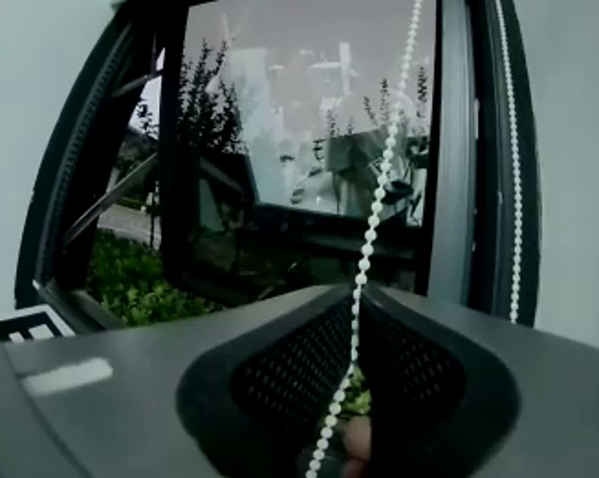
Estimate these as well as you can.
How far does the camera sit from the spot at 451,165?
The estimated depth of the spot at 451,165 from the camera is 8.9 inches.
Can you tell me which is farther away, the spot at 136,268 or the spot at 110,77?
Of the spot at 136,268 and the spot at 110,77, the one with the larger depth is the spot at 136,268.
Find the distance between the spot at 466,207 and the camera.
The spot at 466,207 sits 8.7 inches from the camera.
